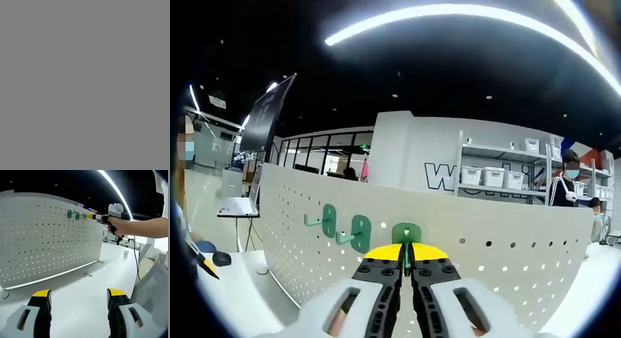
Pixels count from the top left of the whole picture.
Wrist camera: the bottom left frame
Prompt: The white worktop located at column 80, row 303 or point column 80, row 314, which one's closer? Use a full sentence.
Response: Between the white worktop located at column 80, row 303 and point column 80, row 314, the nearer to the camera turns out to be point column 80, row 314.

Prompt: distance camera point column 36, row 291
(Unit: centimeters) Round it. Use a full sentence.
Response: Point column 36, row 291 appears at a camera distance of 23 centimeters.

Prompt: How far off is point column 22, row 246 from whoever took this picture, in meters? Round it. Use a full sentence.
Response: Point column 22, row 246 is at a depth of 0.20 meters.

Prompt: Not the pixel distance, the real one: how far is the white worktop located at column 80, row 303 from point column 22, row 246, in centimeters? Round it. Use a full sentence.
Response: The estimated distance from point column 22, row 246 to the white worktop located at column 80, row 303 is 30 centimeters.

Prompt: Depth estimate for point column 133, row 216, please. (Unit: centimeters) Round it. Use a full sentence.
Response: Point column 133, row 216 lies at roughly 390 centimeters from the camera.

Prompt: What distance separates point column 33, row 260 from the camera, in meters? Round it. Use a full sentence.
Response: Relative to the camera, point column 33, row 260 sits at a depth of 0.25 meters.

